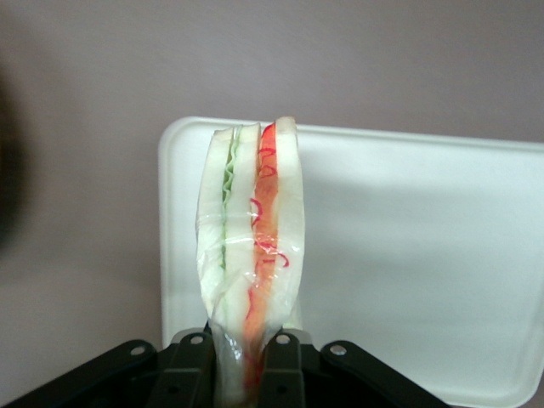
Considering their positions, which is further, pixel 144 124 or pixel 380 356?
pixel 380 356

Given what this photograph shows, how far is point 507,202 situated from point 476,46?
137 mm

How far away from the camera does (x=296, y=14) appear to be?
0.888ft

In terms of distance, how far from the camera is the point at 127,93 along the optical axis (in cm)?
29.7

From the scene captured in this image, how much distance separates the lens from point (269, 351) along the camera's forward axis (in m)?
0.111

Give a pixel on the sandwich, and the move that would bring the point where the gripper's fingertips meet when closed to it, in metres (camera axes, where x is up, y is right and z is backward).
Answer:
(250, 246), offset (0.036, 0.002, 0.025)

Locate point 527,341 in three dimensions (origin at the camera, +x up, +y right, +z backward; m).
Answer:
(-0.131, 0.250, -0.324)

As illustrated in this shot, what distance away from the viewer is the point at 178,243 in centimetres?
32.7

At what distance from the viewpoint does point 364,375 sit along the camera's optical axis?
9.7 cm

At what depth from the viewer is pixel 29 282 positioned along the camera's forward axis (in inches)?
13.93

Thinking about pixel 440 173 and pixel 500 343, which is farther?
pixel 500 343

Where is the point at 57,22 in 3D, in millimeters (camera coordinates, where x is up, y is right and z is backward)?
(163, -190, -287)

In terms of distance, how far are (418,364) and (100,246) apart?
13.78 inches

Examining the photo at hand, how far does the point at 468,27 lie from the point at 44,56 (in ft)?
1.193

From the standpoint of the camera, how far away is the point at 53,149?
31.4cm

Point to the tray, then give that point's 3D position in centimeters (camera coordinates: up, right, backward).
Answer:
(409,255), at (-4.5, 12.8, -31.2)

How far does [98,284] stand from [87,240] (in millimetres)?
49

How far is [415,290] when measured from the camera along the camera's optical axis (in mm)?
320

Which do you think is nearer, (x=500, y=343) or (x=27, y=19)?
(x=27, y=19)
